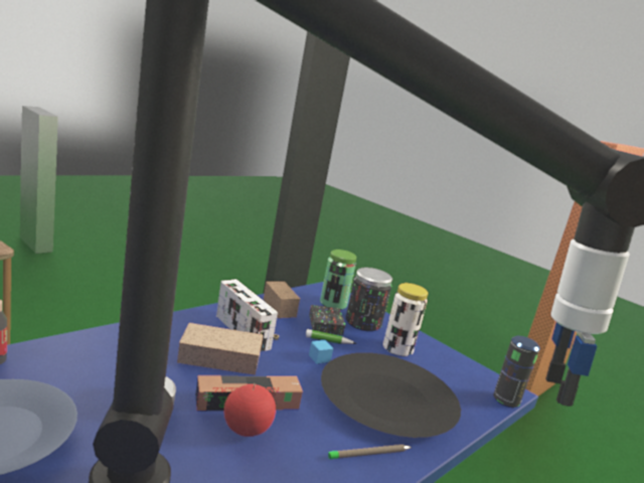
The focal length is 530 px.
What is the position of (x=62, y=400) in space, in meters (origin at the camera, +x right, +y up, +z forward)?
(-0.383, -0.235, 0.778)

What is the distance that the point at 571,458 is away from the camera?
2296 millimetres

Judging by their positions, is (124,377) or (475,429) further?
(475,429)

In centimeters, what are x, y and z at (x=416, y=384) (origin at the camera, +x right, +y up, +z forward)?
(18.4, -28.1, 103.3)

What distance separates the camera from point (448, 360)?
1.166m

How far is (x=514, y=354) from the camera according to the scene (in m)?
1.002

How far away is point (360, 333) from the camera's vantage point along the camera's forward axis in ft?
3.977

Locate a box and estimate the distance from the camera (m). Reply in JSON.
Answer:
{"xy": [282, 299], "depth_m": 1.192}

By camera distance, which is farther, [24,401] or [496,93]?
[24,401]

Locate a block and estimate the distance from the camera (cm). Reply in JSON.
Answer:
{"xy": [320, 351], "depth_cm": 104.0}

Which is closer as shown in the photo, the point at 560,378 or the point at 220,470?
the point at 560,378

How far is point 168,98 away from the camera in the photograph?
19.48 inches

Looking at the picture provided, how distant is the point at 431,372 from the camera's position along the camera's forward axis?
1064 mm

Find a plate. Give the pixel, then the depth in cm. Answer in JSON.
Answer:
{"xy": [390, 394], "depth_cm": 98.5}

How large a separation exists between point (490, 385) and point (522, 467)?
1339 millimetres

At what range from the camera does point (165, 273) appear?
1.822 ft

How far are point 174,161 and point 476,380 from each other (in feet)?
2.747

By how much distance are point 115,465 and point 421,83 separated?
53.6 cm

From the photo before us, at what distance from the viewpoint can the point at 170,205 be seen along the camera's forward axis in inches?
20.94

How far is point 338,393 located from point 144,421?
0.422 meters
